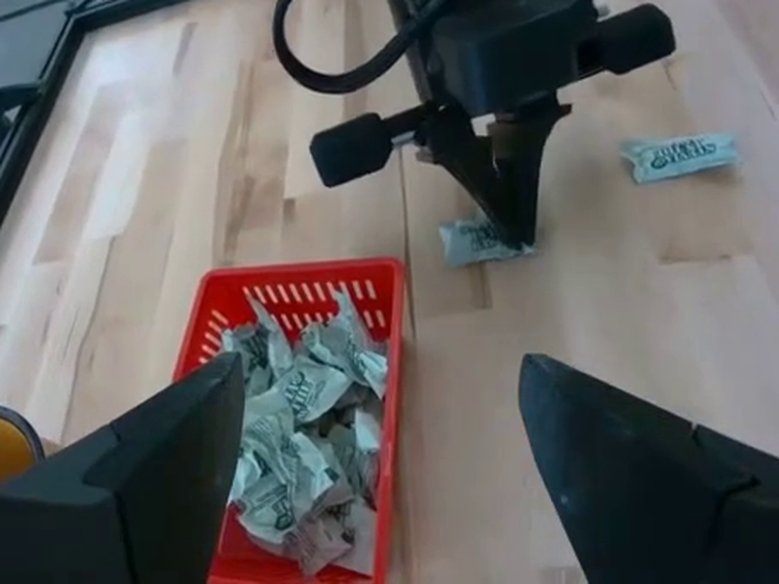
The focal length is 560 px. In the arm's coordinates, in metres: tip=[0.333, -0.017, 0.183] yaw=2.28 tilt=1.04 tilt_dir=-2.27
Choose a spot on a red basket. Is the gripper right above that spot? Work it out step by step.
Red basket: pixel (288, 286)
Going straight down, the gripper lands at: (465, 565)
Error right in the image ≈ -0.072 m
Error up in the image ≈ 0.130 m
Image right, in the arm's axes = (cos(yaw), sin(yaw)) = (cos(2.28), sin(2.28)) = (-0.651, 0.759)
Image up, in the arm's axes = (-sin(yaw), cos(yaw)) = (-0.759, -0.651)
Move = error right × image right + error up × image up = -0.072 × (-0.651, 0.759) + 0.130 × (-0.759, -0.651) = (-0.052, -0.139) m
Target = tip + move = (0.333, -0.017) + (-0.052, -0.139) = (0.281, -0.156) m
Length of the move = √((-0.052)² + (-0.139)²) = 0.148 m
Lined up (within 0.02 m)? 0.148 ≥ 0.02, so no
